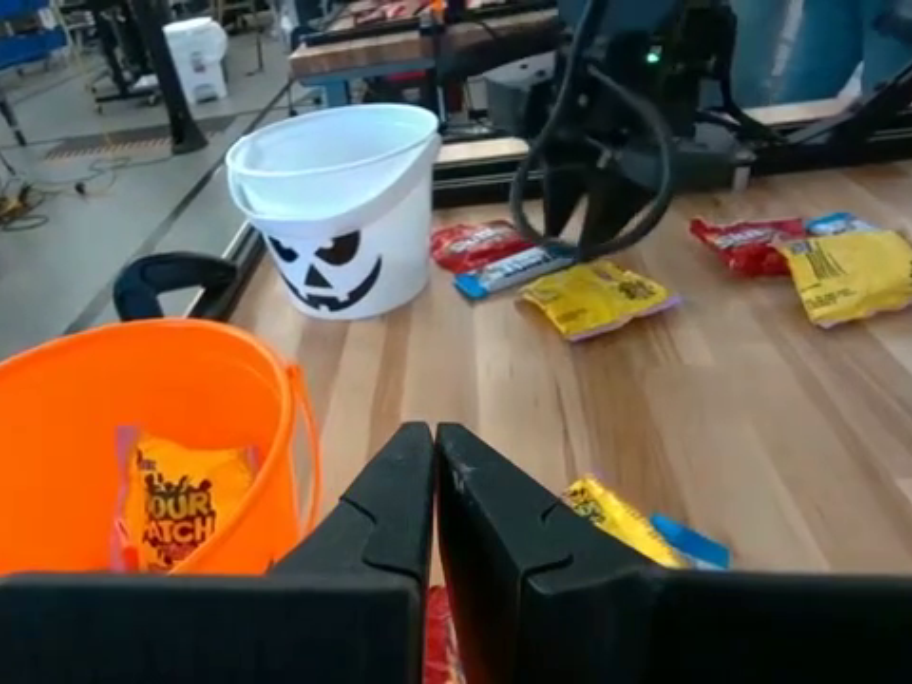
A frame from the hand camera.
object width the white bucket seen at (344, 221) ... 0.125 metres
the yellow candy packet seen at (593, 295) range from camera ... 0.407 metres
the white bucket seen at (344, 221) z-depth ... 0.384 metres
